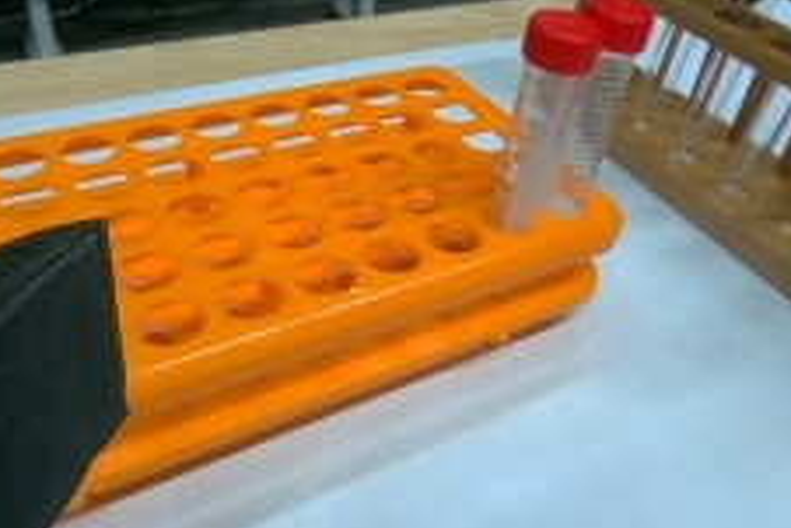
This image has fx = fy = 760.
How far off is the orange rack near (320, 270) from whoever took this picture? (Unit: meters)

0.224 m

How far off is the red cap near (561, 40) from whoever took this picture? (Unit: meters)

0.201 m

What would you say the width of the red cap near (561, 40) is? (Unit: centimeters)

2.1 cm

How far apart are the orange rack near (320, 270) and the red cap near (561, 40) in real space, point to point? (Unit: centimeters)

9.4 cm

